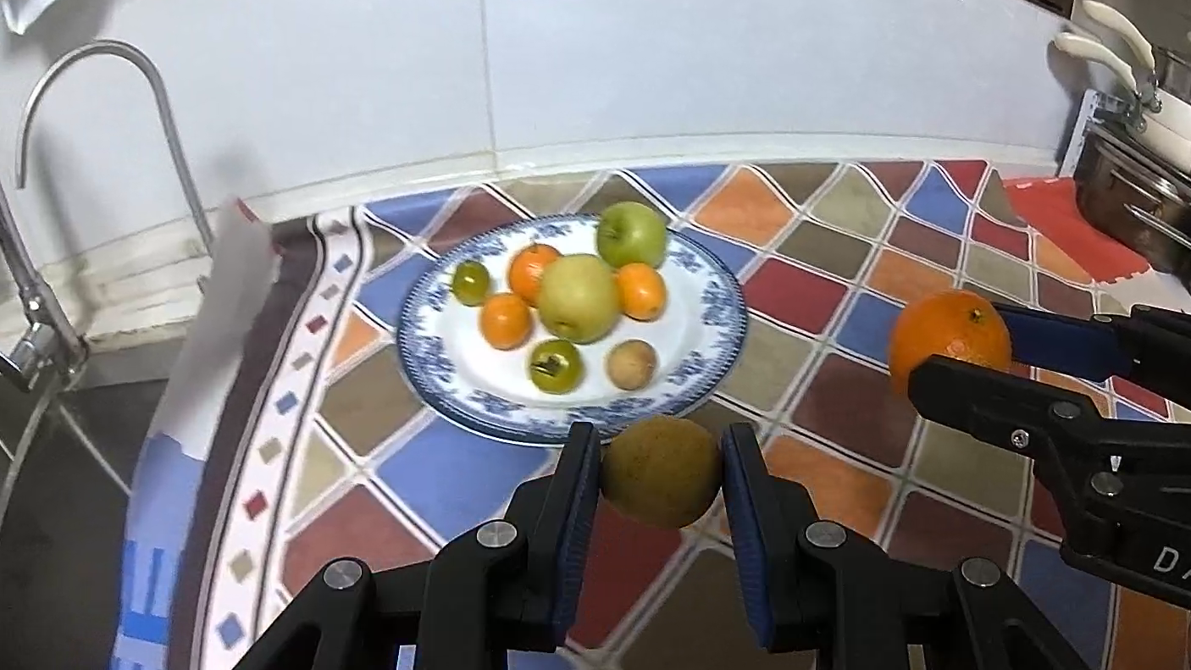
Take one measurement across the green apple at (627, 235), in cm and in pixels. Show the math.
True size ≈ 4.7 cm
Edge pixels: (596, 235), (667, 235)
Size in pixels = 667 - 596 = 71 px
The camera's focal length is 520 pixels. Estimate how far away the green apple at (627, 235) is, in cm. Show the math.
Depth = focal length * true size / size in pixels = 520 * 4.7 / 71 = 34.4 cm
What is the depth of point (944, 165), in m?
0.481
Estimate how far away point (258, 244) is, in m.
0.318
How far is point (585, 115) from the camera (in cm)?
39.5
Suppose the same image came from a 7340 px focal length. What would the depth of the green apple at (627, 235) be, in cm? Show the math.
Depth = focal length * true size / size in pixels = 7340 * 4.7 / 71 = 485.9 cm
